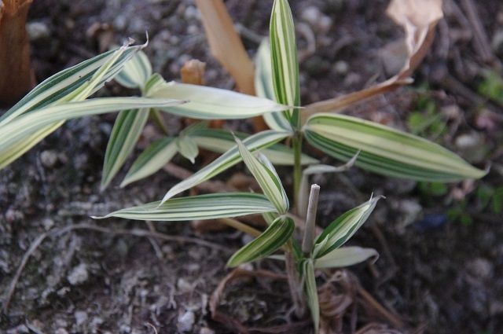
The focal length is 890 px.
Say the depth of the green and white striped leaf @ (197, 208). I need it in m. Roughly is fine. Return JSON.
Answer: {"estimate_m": 0.38}
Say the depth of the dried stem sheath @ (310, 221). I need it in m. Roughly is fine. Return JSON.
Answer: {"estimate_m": 0.38}
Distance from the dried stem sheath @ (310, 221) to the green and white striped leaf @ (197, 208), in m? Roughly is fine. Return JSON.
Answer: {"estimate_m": 0.05}
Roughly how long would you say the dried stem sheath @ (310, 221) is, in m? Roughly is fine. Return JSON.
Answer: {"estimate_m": 0.03}
